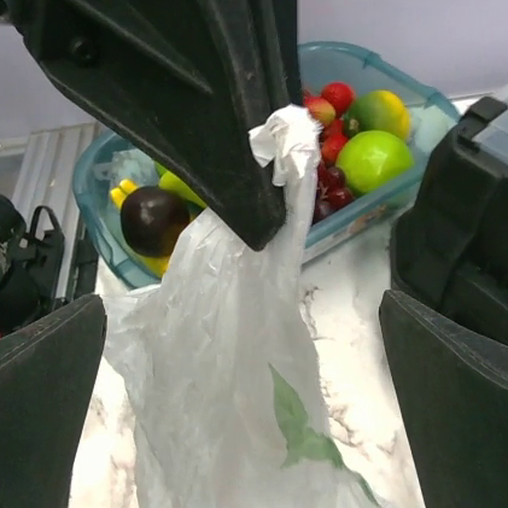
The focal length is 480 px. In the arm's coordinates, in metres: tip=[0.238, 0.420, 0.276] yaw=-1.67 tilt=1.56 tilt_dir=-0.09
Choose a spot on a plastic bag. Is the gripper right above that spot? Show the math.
Plastic bag: pixel (212, 352)
Where the gripper would land: (240, 304)
Error right in the picture ≈ -0.009 m
Error up in the picture ≈ -0.014 m
Picture right, in the arm's axes = (cos(yaw), sin(yaw)) = (cos(-1.67), sin(-1.67)) = (-0.099, -0.995)
Picture up, in the arm's axes = (-sin(yaw), cos(yaw)) = (0.995, -0.099)
Move = error right × picture right + error up × picture up = -0.009 × (-0.099, -0.995) + (-0.014) × (0.995, -0.099) = (-0.013, 0.010) m
Target = tip + move = (0.238, 0.420) + (-0.013, 0.010) = (0.225, 0.430) m
Distance to move = √((-0.013)² + 0.010²) = 0.016 m
Lined up (within 0.02 m)? 0.016 < 0.02, so yes
